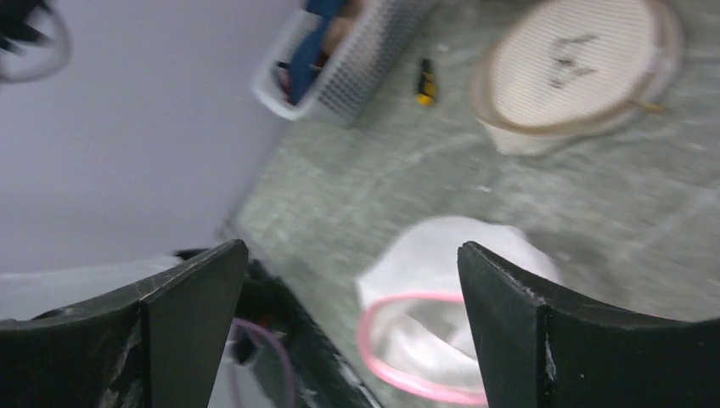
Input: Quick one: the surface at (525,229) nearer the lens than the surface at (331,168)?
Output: yep
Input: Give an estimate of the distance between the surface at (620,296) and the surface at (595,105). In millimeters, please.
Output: approx. 166 mm
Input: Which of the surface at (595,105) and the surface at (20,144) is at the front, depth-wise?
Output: the surface at (595,105)
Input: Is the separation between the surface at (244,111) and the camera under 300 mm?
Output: nope
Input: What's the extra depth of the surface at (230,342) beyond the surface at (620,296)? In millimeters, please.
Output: approx. 310 mm
